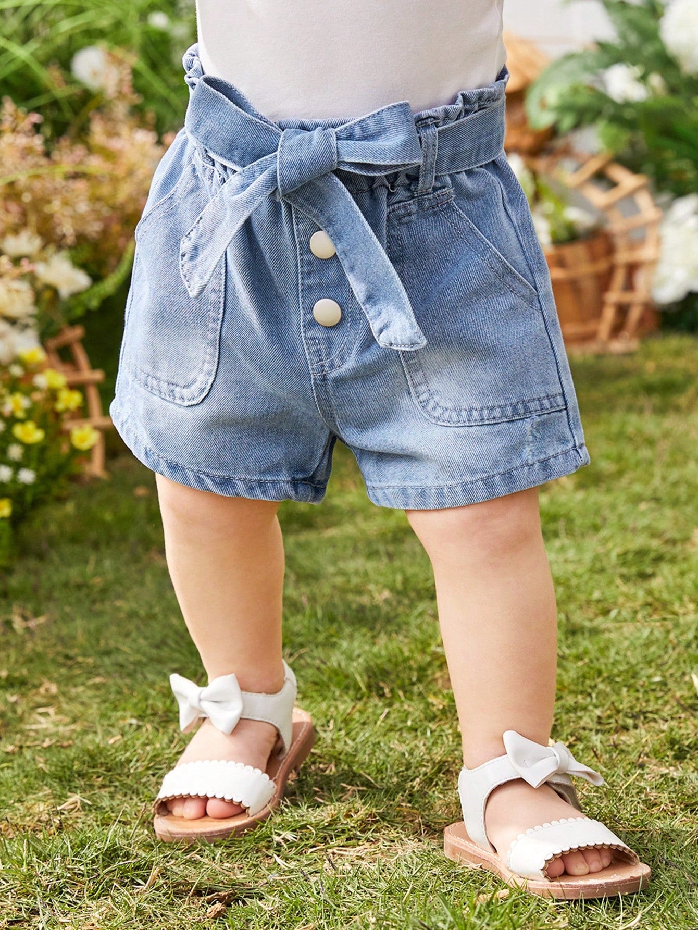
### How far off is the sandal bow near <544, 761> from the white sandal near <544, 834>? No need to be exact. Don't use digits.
Five centimetres

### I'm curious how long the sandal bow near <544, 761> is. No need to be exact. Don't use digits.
Seven centimetres

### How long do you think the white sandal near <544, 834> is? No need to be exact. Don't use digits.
Fourteen centimetres

